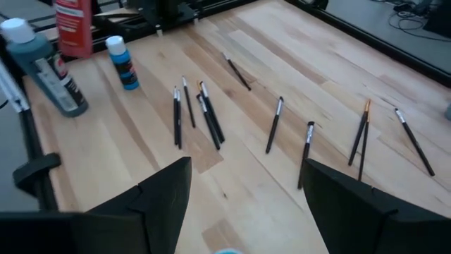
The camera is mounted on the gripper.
Question: From the camera's perspective, does the white cap at x=115, y=43 sit right or left of the hand?
A. right
B. left
Answer: B.

Question: Would you say the bottle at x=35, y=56 sits to the left of the claw?
A. Yes
B. No
Answer: A.

